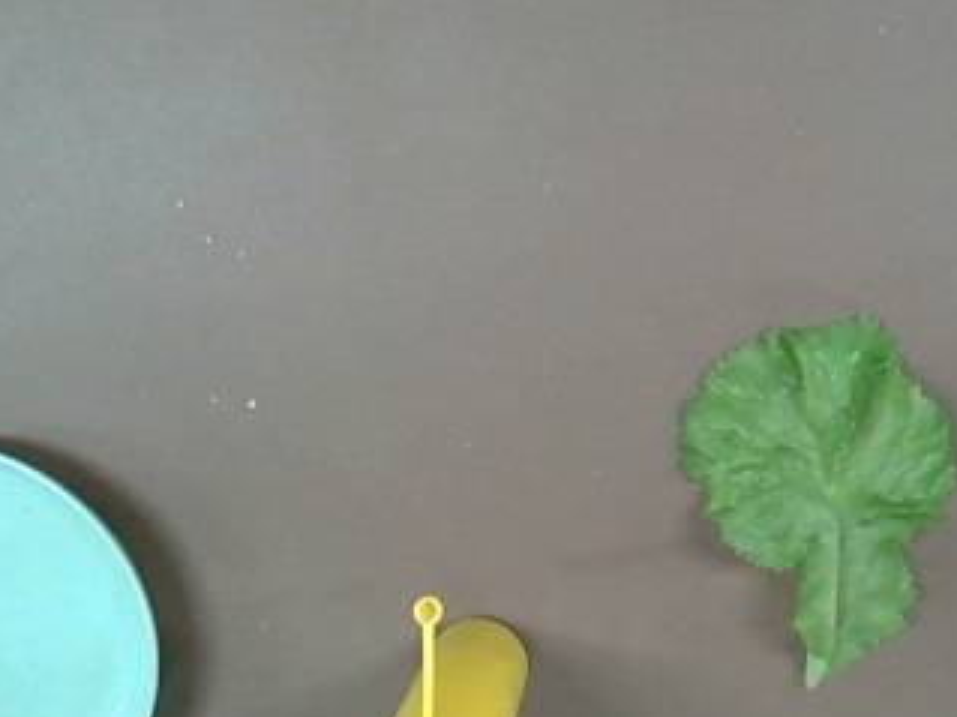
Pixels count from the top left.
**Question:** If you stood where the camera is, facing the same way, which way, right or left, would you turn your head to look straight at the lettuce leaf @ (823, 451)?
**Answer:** right

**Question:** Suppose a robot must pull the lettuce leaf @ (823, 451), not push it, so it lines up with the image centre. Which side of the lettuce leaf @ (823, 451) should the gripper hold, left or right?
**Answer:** left

